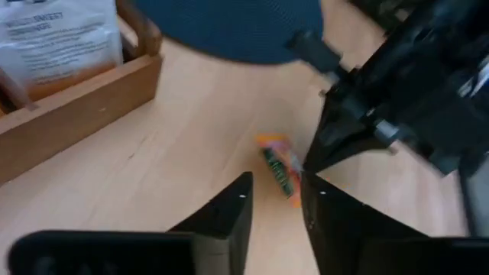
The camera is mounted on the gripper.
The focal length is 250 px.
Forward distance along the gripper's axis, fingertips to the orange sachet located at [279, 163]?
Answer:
0.119 m
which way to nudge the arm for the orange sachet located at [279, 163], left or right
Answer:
Right
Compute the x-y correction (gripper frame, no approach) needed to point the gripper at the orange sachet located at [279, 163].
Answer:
Right: 0.021 m; down: 0.047 m
